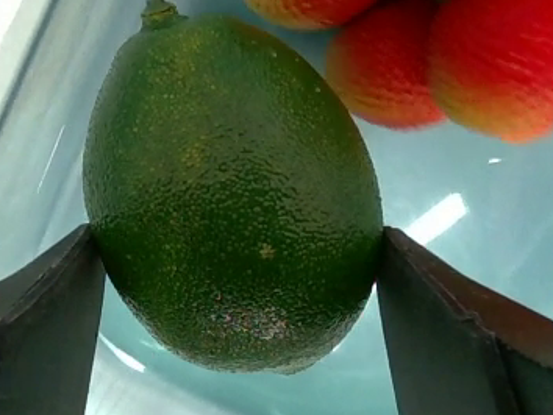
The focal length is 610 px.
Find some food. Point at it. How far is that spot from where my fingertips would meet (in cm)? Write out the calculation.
Where the fingertips would meet: pixel (246, 246), depth: about 14.9 cm
Food: pixel (231, 197), depth: about 11.8 cm
Ahead = object depth - fingertip depth = 11.8 - 14.9 = -3.1 cm
Right of the fingertips: about -0.2 cm
Down from the fingertips: about -1.4 cm
Total distance = sqrt(ahead^2 + right^2 + down^2) = sqrt((-3.1)^2 + (-0.2)^2 + (-1.4)^2) = 3.4 cm
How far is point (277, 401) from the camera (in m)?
0.237
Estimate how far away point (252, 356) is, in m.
0.126
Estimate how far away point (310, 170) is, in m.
0.123
